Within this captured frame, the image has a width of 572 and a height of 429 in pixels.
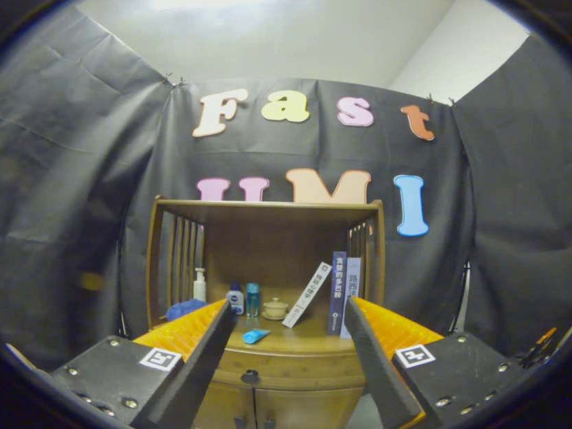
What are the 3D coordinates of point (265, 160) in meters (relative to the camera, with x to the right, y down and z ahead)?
(-0.089, -0.266, 0.941)

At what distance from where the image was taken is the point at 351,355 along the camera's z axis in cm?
39.1

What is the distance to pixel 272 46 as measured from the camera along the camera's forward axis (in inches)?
45.99

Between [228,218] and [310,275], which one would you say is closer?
[228,218]

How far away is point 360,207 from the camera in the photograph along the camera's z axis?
487mm

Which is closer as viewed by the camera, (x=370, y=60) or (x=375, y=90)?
(x=375, y=90)

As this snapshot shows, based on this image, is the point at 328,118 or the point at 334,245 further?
the point at 328,118

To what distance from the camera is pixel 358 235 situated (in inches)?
24.81

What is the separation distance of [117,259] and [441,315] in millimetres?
1455

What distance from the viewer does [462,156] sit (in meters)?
0.927

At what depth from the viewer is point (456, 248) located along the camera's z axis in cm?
81.6

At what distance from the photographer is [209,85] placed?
1140 millimetres

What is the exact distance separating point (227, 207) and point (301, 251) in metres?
0.373

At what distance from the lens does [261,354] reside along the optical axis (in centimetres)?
39.8

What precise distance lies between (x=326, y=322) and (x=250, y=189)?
631 millimetres

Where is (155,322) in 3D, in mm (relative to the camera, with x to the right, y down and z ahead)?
(-332, 309, 439)

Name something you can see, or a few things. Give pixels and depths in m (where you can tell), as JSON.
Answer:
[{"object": "blue tube", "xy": [256, 336], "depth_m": 0.466}, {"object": "clear blue bottle", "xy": [253, 299]}, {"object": "pump bottle", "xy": [199, 284], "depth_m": 0.680}, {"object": "wooden cabinet", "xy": [274, 400]}, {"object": "drawer", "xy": [286, 366], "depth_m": 0.384}, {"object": "countertop", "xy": [296, 339], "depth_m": 0.495}]

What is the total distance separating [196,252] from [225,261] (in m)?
0.114
